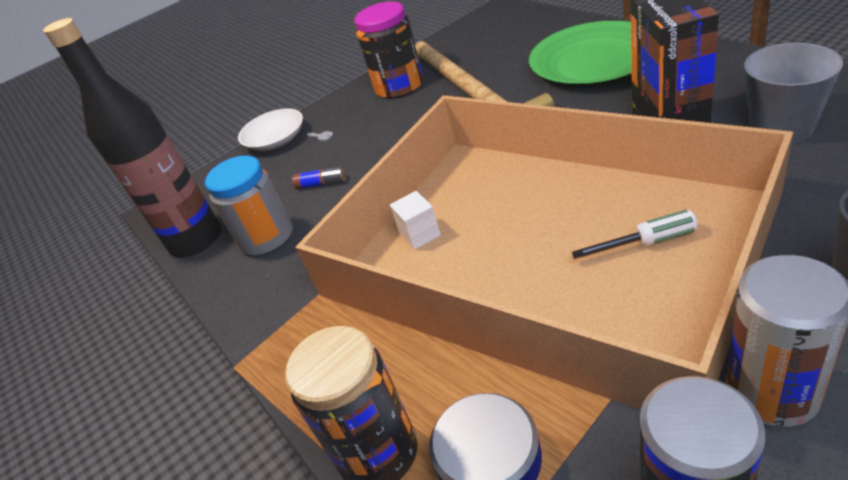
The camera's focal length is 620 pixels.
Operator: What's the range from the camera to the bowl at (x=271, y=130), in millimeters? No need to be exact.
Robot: 1001
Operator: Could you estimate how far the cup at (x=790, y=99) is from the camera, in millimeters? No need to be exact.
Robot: 646
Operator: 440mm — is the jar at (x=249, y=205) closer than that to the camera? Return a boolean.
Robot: false
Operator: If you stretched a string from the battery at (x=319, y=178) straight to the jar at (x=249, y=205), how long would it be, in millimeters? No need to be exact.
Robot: 143
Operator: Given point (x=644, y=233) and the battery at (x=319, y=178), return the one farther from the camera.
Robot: battery at (x=319, y=178)
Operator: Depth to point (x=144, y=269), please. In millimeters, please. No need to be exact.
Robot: 2147
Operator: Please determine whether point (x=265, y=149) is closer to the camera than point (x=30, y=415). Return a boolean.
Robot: true
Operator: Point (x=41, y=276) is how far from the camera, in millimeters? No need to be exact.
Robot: 2268
